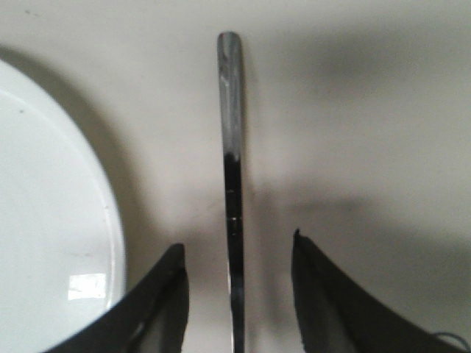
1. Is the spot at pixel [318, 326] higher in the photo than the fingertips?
no
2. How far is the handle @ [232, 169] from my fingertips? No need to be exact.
around 4 cm
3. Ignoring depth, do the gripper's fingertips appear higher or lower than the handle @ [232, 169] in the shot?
lower
